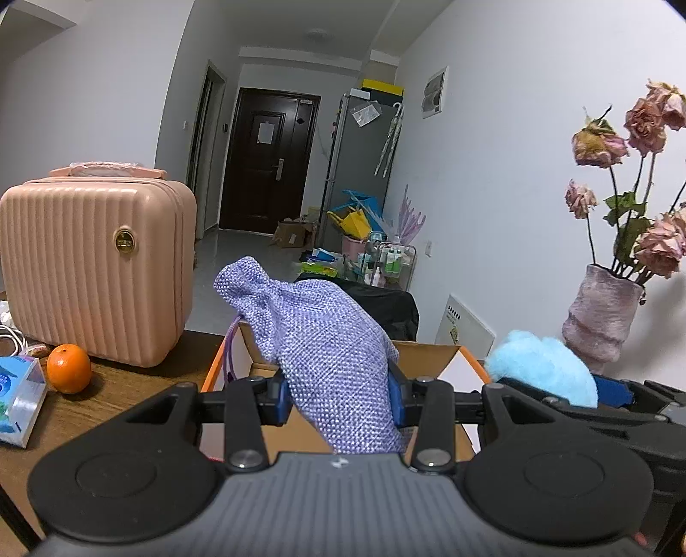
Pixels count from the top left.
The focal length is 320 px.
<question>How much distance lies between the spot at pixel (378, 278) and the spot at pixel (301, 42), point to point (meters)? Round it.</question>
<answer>3.4</answer>
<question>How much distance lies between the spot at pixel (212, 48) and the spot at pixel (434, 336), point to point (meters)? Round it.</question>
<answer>3.4</answer>
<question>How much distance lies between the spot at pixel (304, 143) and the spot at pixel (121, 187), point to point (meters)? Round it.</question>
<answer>4.5</answer>
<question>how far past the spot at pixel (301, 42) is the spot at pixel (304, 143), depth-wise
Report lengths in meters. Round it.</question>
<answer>1.1</answer>
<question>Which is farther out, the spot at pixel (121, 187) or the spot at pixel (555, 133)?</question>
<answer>spot at pixel (555, 133)</answer>
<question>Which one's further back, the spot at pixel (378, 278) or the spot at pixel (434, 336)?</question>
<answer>spot at pixel (378, 278)</answer>
